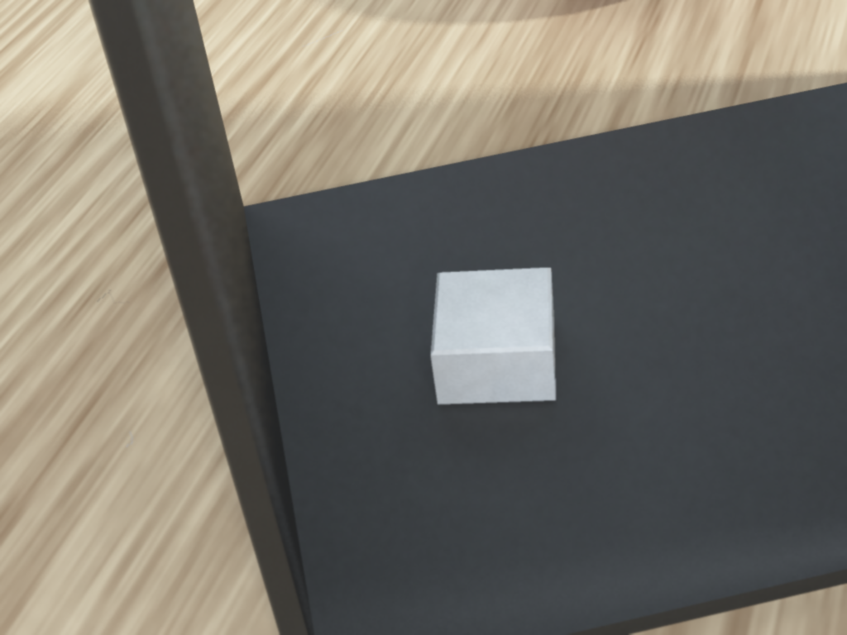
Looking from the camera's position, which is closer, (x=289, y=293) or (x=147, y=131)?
(x=147, y=131)

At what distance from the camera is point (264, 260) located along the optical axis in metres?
0.38

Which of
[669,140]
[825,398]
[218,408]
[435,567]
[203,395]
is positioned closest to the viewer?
[218,408]

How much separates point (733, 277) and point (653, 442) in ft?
0.20

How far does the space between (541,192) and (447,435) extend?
0.10m

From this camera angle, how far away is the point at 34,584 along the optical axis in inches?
12.06

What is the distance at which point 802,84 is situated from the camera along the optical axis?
0.42 m

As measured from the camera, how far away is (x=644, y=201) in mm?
379

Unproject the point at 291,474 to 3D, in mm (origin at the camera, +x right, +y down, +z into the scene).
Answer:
(-31, 36, 316)

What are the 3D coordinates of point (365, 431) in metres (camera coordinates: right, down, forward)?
(-0.014, 0.027, 0.324)

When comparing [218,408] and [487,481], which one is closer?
[218,408]

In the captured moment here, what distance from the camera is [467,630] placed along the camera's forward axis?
10.95 inches

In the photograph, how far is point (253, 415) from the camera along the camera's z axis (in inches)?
9.27

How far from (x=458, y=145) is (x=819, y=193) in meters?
0.11

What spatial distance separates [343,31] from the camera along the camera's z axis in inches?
18.89

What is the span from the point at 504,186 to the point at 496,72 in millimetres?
71

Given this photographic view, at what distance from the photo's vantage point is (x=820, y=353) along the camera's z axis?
1.072 feet

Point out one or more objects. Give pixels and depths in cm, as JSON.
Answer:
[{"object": "block", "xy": [494, 336], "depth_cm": 31.7}]
